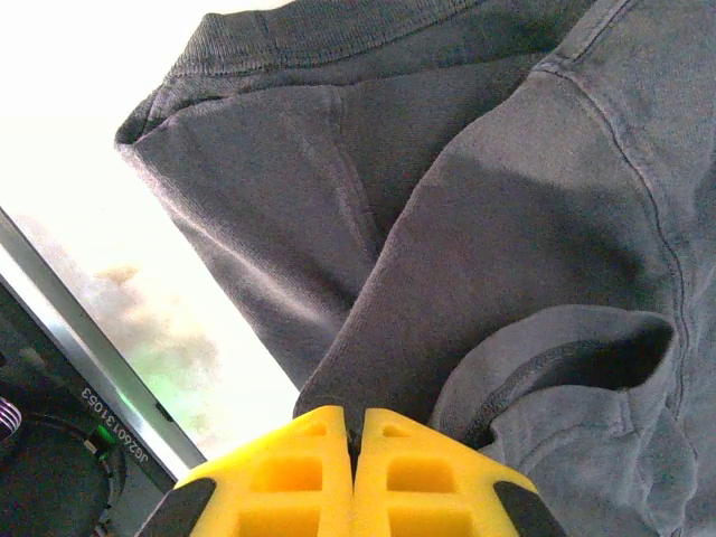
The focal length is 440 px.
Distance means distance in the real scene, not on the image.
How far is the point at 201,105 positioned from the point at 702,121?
16.9 cm

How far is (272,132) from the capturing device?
154 mm

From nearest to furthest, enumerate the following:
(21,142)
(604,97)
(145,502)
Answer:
(604,97), (21,142), (145,502)

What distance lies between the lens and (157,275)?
18.1 cm

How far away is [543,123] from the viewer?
14.6 centimetres

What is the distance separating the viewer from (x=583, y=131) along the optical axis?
0.474 feet

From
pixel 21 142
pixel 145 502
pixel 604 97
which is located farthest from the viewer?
pixel 145 502

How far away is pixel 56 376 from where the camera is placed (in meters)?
0.181

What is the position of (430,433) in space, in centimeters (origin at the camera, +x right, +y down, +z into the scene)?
(1.4, 2.9, 7.9)

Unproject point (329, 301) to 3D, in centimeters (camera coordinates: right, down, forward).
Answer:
(-0.8, 1.1, 17.4)

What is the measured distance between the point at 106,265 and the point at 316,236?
3.42 inches

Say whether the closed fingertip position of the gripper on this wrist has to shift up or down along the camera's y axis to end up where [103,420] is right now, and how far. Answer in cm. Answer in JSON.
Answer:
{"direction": "down", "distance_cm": 3.0}

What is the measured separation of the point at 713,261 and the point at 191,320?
20.7cm

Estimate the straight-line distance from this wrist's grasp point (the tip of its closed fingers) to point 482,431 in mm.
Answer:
38

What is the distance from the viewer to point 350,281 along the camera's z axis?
6.87 inches

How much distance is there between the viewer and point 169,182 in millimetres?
147

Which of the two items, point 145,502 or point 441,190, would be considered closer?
point 441,190

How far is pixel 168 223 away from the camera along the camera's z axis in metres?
0.176

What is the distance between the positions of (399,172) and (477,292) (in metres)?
0.061

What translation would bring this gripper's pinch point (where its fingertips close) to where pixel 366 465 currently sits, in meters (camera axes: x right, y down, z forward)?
(0.002, -0.004, -0.026)

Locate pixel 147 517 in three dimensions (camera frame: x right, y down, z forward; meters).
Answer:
(-0.097, 0.116, 0.206)

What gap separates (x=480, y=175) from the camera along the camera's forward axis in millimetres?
147

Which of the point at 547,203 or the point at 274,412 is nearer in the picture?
the point at 547,203

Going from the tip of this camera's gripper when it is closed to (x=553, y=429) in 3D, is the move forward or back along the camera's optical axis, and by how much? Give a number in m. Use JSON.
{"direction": "forward", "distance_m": 0.026}

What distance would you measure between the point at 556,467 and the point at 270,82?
15.3cm

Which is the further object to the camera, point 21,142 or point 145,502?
point 145,502

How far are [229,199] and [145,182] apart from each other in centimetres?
2.8
